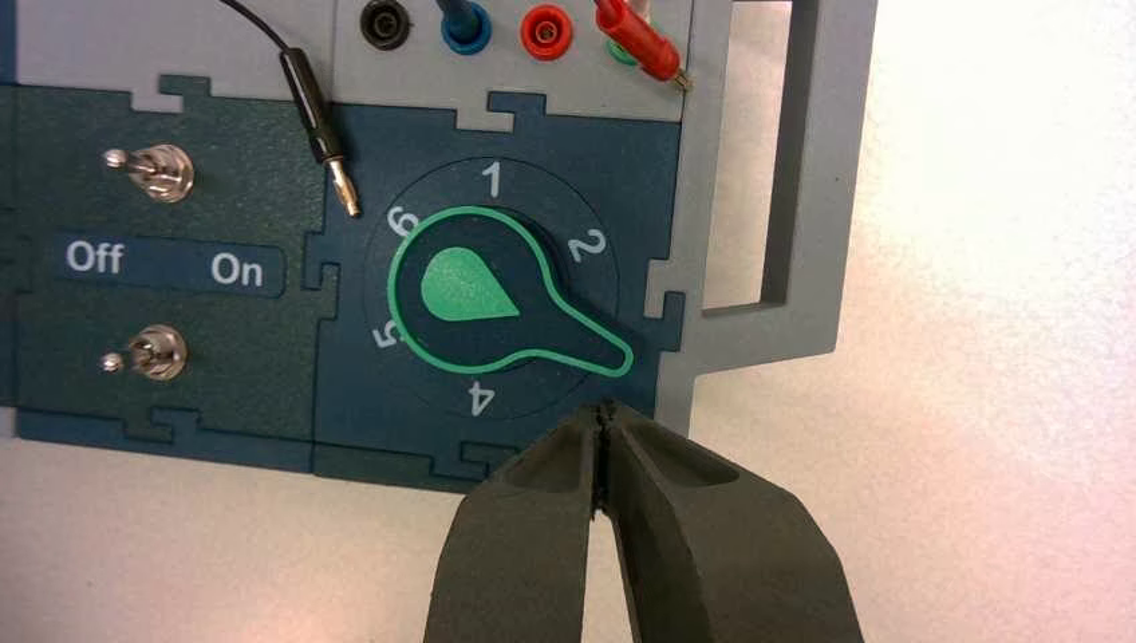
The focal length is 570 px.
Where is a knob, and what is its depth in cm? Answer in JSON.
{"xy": [497, 302], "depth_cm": 14.1}
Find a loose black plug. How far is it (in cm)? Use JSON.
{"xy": [328, 161], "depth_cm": 15.7}
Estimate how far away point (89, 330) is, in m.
0.174
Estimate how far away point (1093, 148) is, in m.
0.225
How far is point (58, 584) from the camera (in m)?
0.282
